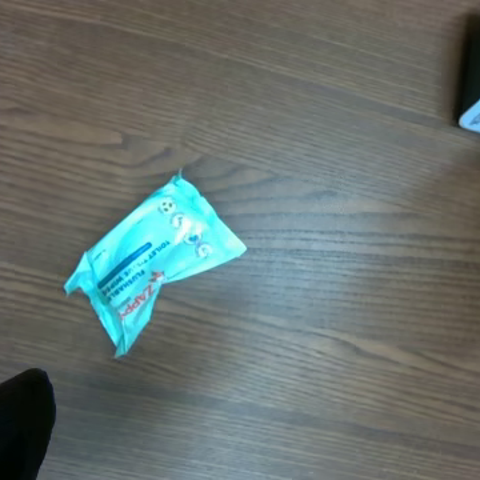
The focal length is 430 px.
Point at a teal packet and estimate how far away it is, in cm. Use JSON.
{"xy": [171, 240], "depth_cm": 32.8}
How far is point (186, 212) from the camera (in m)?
0.33
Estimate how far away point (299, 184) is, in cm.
37.6
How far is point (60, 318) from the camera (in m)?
0.34
